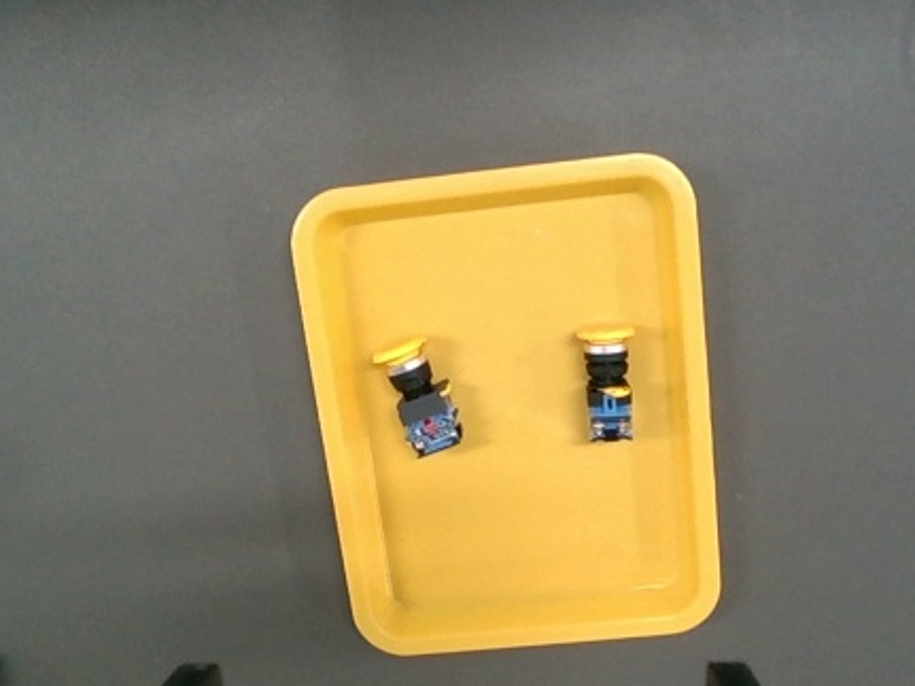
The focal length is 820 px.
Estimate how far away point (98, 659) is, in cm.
65.4
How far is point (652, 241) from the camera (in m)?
0.557
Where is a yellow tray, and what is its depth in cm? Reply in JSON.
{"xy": [499, 253], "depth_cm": 56.5}
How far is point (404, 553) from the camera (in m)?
0.617
